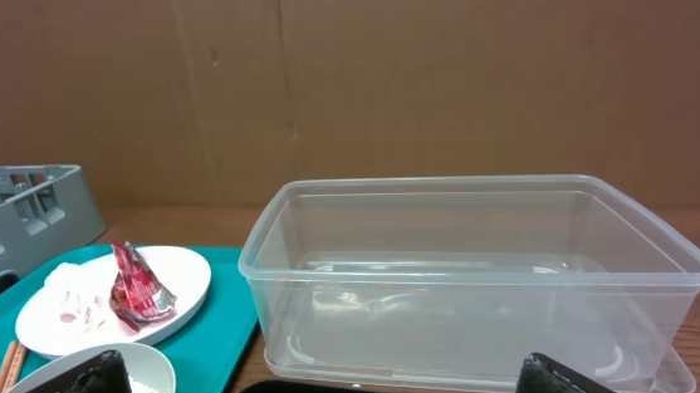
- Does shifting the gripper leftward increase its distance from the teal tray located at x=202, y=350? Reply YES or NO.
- NO.
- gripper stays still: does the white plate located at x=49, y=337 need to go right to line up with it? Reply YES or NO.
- YES.
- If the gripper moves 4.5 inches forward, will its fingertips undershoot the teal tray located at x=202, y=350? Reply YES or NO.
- YES.
